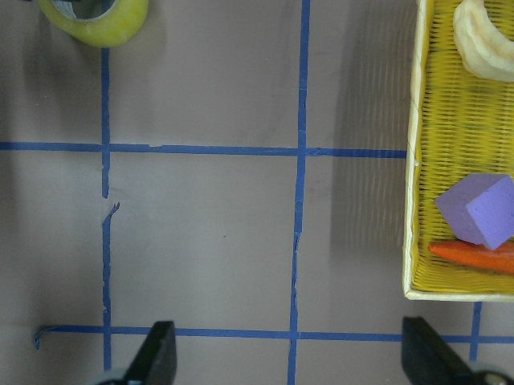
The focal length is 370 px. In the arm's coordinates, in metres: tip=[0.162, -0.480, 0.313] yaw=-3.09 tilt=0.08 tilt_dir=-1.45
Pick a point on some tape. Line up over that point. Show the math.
Tape: pixel (109, 30)
Where the gripper would land: (270, 230)
Error right in the picture ≈ -0.176 m
Error up in the picture ≈ 0.237 m
Picture right, in the arm's axes = (cos(yaw), sin(yaw)) = (cos(-3.09), sin(-3.09)) = (-0.999, -0.052)
Picture up, in the arm's axes = (-sin(yaw), cos(yaw)) = (0.052, -0.999)
Move = error right * picture right + error up * picture up = -0.176 * (-0.999, -0.052) + 0.237 * (0.052, -0.999) = (0.188, -0.228) m
Target = tip + move = (0.162, -0.480) + (0.188, -0.228) = (0.350, -0.708) m
Length of the move = sqrt(0.188^2 + (-0.228)^2) = 0.296 m
Lined up before moving (within 0.02 m)? 0.296 >= 0.02, so no
